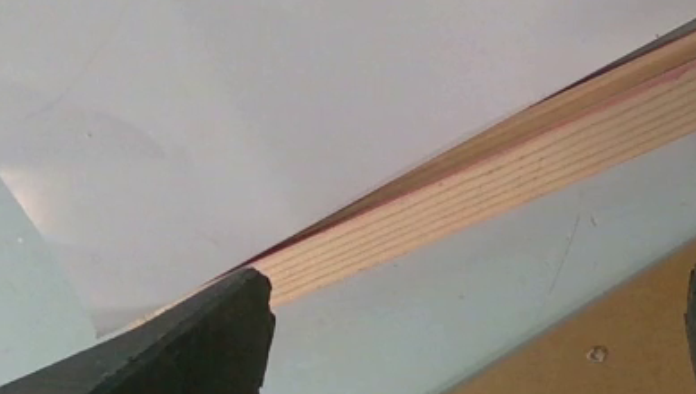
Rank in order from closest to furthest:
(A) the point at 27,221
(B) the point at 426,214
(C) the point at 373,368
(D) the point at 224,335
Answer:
(D) the point at 224,335, (B) the point at 426,214, (C) the point at 373,368, (A) the point at 27,221

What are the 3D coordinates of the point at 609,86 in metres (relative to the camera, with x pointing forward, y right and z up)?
(0.186, 0.066, 0.028)

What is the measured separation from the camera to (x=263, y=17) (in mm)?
218

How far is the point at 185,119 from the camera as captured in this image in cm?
23.4

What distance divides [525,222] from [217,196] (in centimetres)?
9.3

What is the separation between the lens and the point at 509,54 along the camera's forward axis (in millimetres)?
197

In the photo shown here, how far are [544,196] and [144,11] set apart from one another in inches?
4.91

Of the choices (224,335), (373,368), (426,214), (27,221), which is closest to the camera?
(224,335)

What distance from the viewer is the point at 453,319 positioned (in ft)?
0.74

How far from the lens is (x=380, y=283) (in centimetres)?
23.3

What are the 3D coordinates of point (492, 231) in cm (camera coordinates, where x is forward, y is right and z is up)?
(21.5, 4.1, -1.0)

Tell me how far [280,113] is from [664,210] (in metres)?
0.11

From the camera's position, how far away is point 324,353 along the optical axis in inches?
9.72

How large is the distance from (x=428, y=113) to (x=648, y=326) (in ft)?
0.28

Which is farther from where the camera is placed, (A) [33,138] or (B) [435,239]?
(A) [33,138]

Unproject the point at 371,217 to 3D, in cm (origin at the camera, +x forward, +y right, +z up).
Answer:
(20.9, 0.7, -0.5)

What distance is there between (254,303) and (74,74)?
13.2cm

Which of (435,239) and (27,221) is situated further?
(27,221)

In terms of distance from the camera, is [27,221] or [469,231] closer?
[469,231]

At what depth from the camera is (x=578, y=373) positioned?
21.6 cm

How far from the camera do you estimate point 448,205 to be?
0.653ft

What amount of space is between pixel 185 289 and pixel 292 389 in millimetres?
47

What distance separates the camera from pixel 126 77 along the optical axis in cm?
23.8
